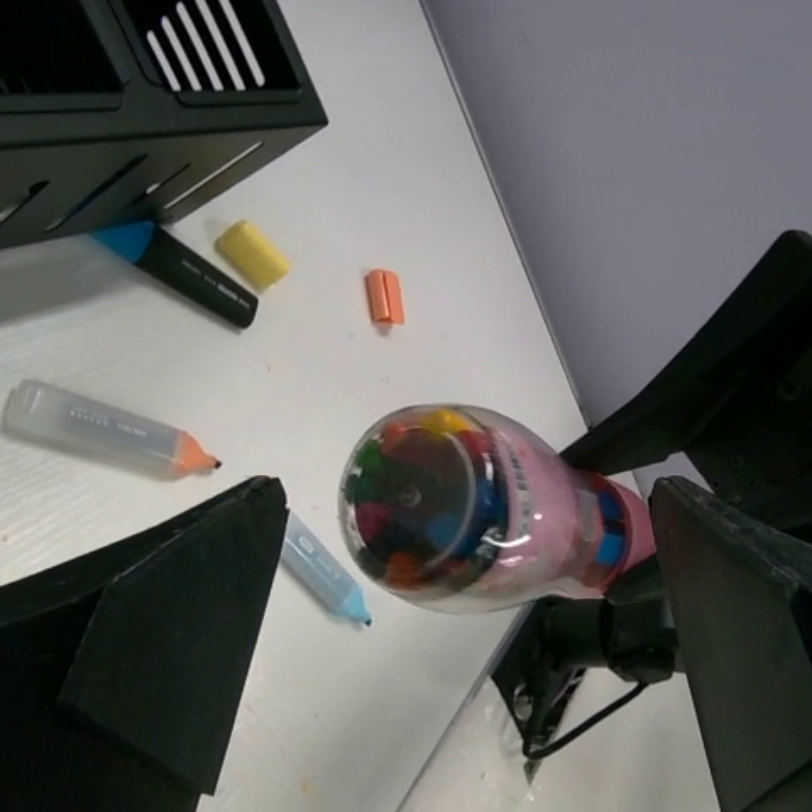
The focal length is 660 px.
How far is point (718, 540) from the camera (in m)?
0.105
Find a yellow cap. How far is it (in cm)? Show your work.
Position in the image: (244, 246)
Edge pixels: (228, 230), (278, 280)
Span in the image = √((278 − 228)² + (280 − 230)²) = 71 px
Real span ≈ 4.1 cm
Depth = focal length × real span / span in the image = 660 × 4.1 / 71 = 38.1 cm
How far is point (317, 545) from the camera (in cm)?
40.4
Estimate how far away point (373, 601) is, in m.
0.446
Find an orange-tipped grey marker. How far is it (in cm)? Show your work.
Position in the image: (60, 418)
Edge pixels: (8, 401), (214, 470)
Span in the image = √((214 − 8)² + (470 − 401)²) = 217 px
Real span ≈ 10.0 cm
Depth = focal length × real span / span in the image = 660 × 10.0 / 217 = 30.4 cm
